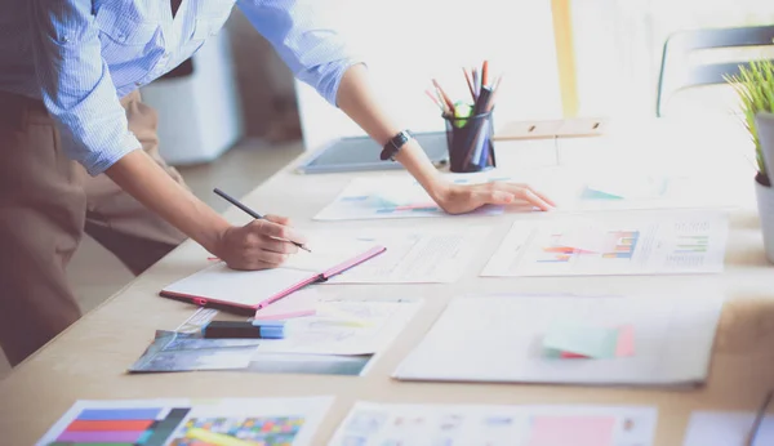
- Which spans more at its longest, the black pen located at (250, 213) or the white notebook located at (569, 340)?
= white notebook
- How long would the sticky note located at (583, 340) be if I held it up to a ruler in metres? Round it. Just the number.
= 0.1
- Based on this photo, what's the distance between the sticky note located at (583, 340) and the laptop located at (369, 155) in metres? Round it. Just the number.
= 1.0
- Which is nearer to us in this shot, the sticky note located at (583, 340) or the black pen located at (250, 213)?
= sticky note
